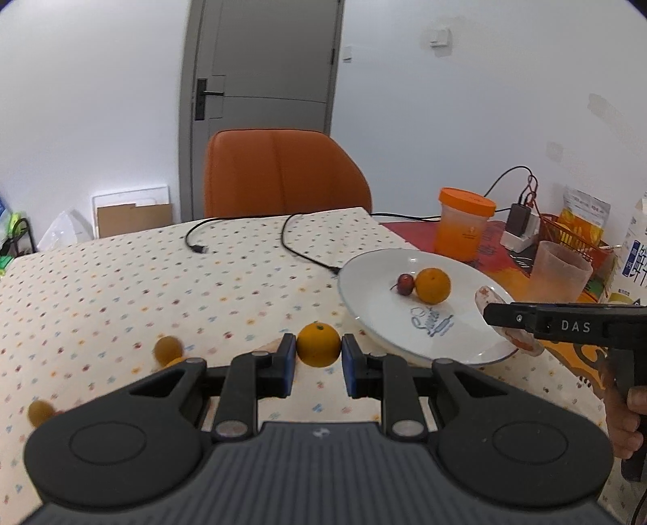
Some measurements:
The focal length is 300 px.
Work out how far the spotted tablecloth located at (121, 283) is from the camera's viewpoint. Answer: 12.3 inches
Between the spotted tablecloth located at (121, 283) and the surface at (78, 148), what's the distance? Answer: 58.2 inches
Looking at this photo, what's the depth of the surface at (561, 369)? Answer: 9.5 inches
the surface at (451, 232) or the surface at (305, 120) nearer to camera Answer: the surface at (451, 232)
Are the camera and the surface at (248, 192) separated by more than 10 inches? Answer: yes
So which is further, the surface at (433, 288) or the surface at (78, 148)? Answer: the surface at (78, 148)
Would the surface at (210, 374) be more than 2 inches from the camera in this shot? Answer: yes
